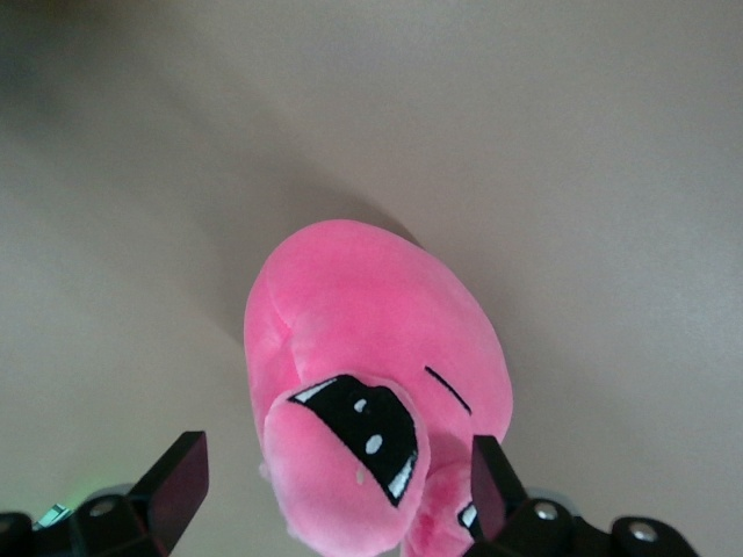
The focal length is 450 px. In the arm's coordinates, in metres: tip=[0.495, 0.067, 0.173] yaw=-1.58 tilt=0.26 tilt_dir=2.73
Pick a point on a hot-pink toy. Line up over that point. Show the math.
Hot-pink toy: pixel (377, 374)
Spot straight below the gripper: (344, 443)
Offset right in the picture ≈ 0.009 m
Offset up in the picture ≈ 0.010 m
Picture right, in the arm's axes = (cos(yaw), sin(yaw)) = (cos(-1.58), sin(-1.58)) = (-0.009, -1.000)
Picture up, in the arm's axes = (-sin(yaw), cos(yaw)) = (1.000, -0.009)
Move = offset right × picture right + offset up × picture up = 0.009 × (-0.009, -1.000) + 0.010 × (1.000, -0.009) = (0.010, -0.009) m
Goal = tip + move = (0.495, 0.067) + (0.010, -0.009) = (0.505, 0.058) m
Distance to move = √(0.010² + (-0.009)²) = 0.013 m
Lined up already (within 0.02 m)? 0.013 < 0.02, so yes
